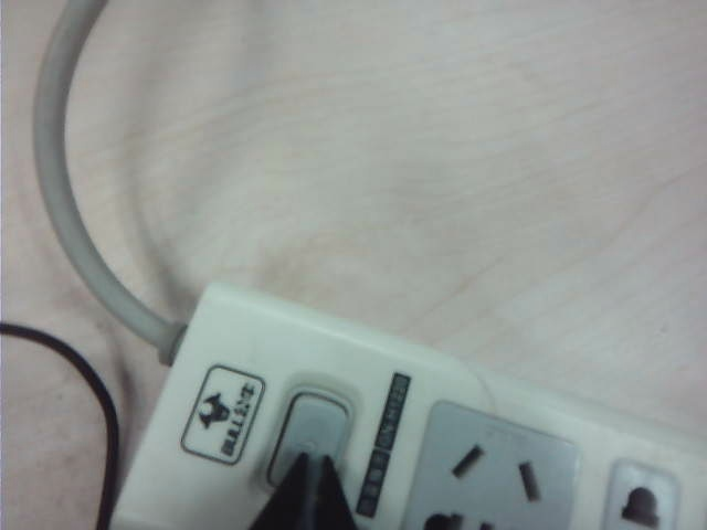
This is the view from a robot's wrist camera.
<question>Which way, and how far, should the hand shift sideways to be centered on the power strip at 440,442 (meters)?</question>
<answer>0.025 meters to the right</answer>
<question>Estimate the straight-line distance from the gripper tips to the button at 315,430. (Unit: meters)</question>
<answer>about 0.008 meters</answer>
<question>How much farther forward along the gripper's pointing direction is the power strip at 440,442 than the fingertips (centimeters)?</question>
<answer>about 0.8 centimeters</answer>
